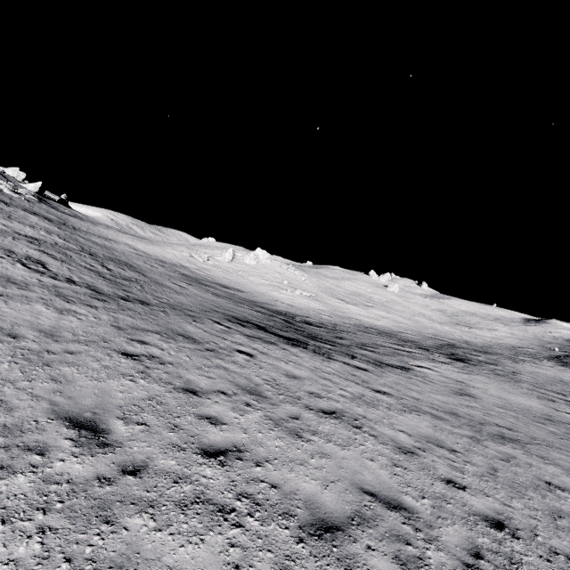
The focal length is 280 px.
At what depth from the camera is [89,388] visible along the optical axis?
5.91 meters

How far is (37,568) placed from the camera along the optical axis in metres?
2.90

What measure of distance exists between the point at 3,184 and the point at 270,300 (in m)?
35.8

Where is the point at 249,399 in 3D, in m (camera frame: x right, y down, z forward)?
(-0.94, 3.07, 7.65)

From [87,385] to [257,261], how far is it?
4589 centimetres

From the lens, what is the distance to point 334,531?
4418mm

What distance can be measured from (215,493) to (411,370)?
643 inches

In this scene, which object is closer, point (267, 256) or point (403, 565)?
point (403, 565)

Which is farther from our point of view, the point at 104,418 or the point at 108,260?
the point at 108,260

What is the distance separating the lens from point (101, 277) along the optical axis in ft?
49.1

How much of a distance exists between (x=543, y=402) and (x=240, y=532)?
22870mm

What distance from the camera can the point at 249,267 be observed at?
158ft

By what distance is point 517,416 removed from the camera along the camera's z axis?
46.2 feet

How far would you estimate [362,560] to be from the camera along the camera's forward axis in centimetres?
409

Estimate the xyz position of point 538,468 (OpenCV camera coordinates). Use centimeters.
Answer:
(788, 572, 887)

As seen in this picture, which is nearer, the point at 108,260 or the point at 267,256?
the point at 108,260

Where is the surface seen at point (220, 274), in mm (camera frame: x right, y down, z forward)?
(-8822, -1399, 38938)

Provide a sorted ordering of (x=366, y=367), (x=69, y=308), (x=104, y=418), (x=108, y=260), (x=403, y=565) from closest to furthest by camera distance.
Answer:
(x=403, y=565), (x=104, y=418), (x=69, y=308), (x=366, y=367), (x=108, y=260)

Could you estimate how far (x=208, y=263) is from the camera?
4291 centimetres

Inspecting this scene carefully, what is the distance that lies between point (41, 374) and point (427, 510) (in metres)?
8.16

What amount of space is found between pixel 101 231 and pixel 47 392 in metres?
39.3

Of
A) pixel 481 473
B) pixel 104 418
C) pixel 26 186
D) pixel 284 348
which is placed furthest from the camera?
pixel 26 186

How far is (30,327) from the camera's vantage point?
7570mm
